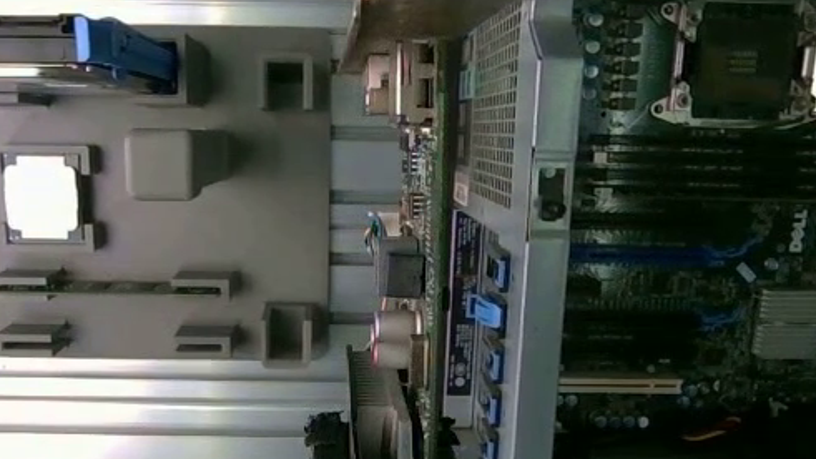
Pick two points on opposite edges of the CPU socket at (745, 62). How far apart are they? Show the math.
Physical size ≈ 8.2 cm
Opposite edges: (673, 61), (814, 64)
Size in pixels = √((814 − 673)² + (64 − 61)²) = 141 px
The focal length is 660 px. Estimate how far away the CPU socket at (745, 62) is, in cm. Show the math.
Distance = focal length × physical size ÷ size in pixels = 660 × 8.2 ÷ 141 = 38.4 cm
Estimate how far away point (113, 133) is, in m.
0.400
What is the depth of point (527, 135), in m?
0.249
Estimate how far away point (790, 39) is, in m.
0.376
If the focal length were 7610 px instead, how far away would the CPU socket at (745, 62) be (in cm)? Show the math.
Distance = focal length × physical size ÷ size in pixels = 7610 × 8.2 ÷ 141 = 442.6 cm
